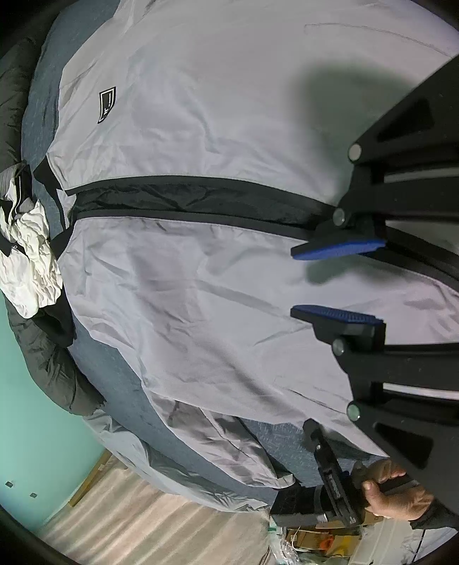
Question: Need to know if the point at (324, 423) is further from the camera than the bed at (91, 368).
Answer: nope

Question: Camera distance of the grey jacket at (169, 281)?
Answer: approximately 19.8 centimetres

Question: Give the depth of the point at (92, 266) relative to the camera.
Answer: approximately 22.5 centimetres

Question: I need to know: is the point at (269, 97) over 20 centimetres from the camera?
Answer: nope

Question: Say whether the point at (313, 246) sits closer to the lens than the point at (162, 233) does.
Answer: yep

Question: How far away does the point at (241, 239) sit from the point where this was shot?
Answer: approximately 16.6 centimetres

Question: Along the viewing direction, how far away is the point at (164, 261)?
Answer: approximately 19.0 centimetres

